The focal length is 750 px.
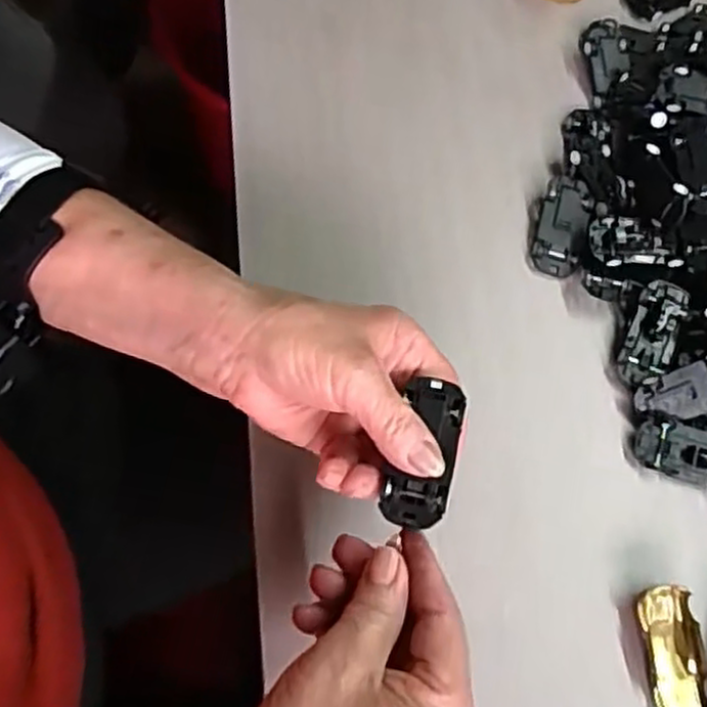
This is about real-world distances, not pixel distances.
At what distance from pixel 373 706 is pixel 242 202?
30.4 centimetres

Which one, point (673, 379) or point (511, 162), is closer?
point (673, 379)

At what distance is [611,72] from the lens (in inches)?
19.66

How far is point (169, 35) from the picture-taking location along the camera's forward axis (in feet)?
3.319

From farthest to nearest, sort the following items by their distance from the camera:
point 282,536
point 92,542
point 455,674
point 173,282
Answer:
1. point 92,542
2. point 282,536
3. point 173,282
4. point 455,674

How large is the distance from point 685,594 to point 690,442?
8.2cm

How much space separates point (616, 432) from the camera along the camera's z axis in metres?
0.436

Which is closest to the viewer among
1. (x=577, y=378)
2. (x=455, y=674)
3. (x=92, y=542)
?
(x=455, y=674)

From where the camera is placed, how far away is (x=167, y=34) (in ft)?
3.315

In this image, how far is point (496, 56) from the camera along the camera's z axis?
508 millimetres

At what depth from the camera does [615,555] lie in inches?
16.36

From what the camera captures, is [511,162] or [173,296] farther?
[511,162]

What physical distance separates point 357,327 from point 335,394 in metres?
0.032

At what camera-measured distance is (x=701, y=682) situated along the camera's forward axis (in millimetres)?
387

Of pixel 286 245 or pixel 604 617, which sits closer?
pixel 604 617

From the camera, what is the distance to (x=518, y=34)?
0.520 meters

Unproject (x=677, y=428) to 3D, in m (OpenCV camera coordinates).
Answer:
(0.184, 0.042, 0.425)

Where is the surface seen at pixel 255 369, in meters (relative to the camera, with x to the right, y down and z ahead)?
(-0.042, 0.007, 0.331)

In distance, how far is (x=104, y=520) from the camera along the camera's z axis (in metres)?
0.562

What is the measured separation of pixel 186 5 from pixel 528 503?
0.861m

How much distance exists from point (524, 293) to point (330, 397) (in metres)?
0.187

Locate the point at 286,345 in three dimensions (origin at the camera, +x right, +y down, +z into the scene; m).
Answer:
(-0.028, -0.004, 0.318)

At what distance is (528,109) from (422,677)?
36.4cm
